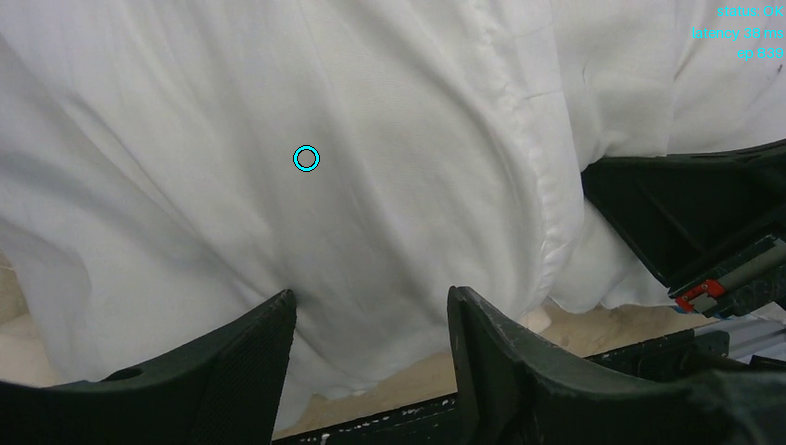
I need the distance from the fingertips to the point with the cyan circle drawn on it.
0.054m
